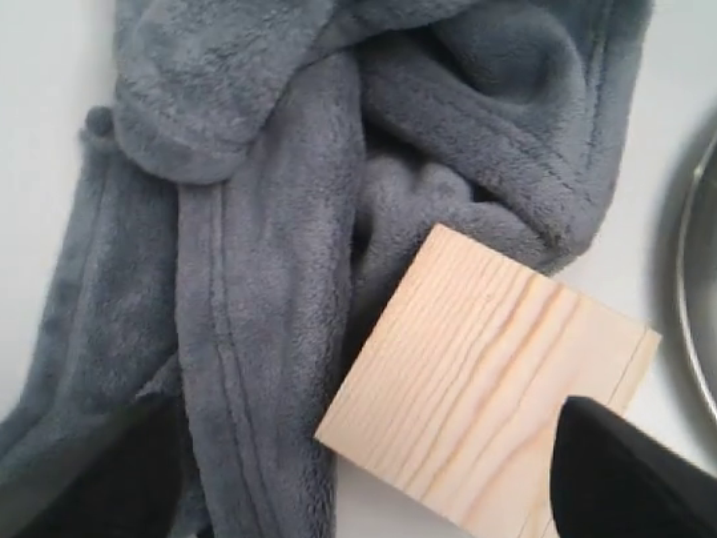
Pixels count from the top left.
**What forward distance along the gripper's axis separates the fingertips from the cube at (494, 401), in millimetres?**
78 mm

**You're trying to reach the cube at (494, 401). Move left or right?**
right

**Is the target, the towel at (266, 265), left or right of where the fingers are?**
left

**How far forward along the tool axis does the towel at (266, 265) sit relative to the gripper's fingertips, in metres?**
0.140 m

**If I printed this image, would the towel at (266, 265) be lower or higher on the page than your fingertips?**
higher

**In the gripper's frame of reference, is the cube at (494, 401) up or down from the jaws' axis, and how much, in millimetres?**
29 mm down

